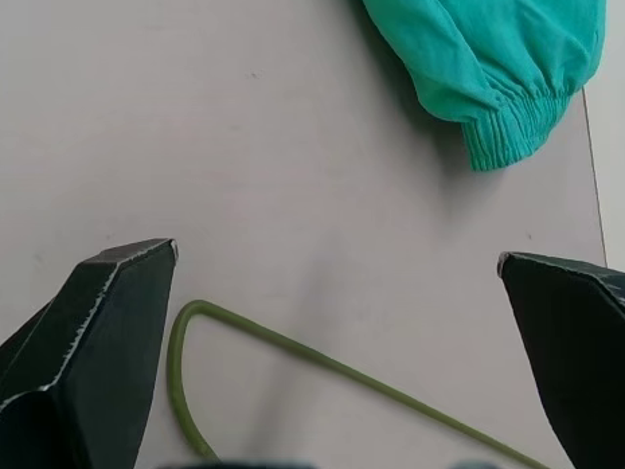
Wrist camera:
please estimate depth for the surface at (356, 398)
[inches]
7.7
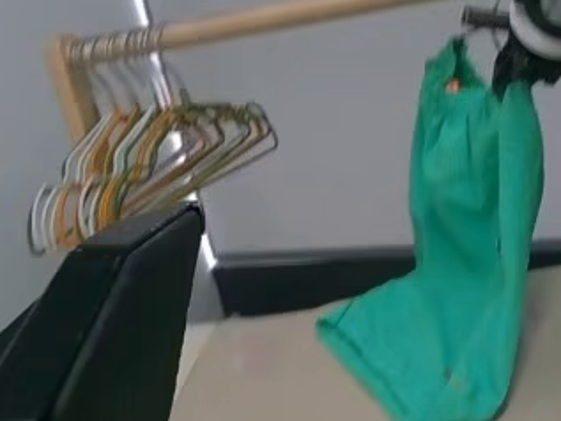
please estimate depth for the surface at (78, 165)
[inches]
28.5
